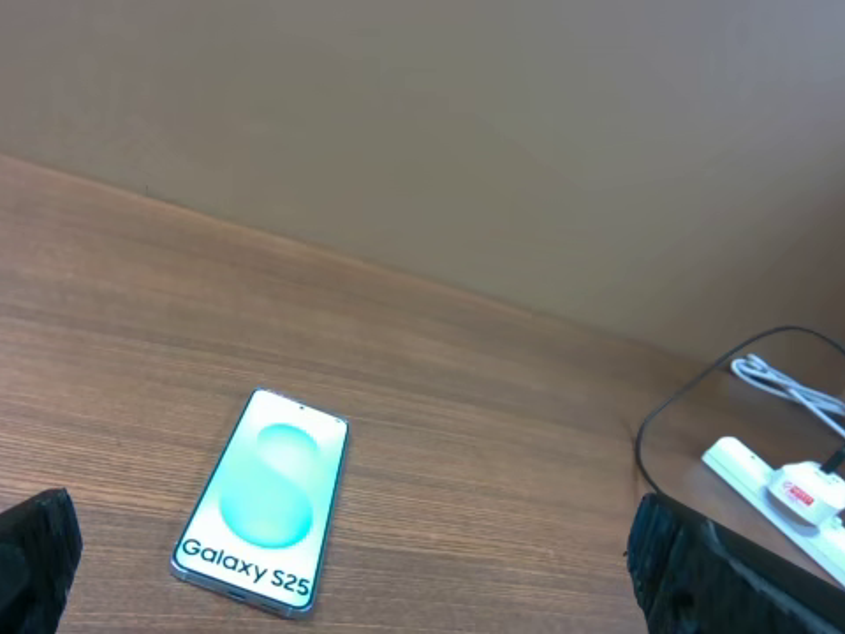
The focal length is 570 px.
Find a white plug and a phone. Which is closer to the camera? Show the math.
White plug: at (814, 492), depth ≈ 48.0 cm
Phone: at (247, 553), depth ≈ 27.7 cm
Comparison: 27.7 < 48.0
Answer: phone
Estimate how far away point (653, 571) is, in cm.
8.9
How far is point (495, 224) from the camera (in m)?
0.652
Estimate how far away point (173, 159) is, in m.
0.557
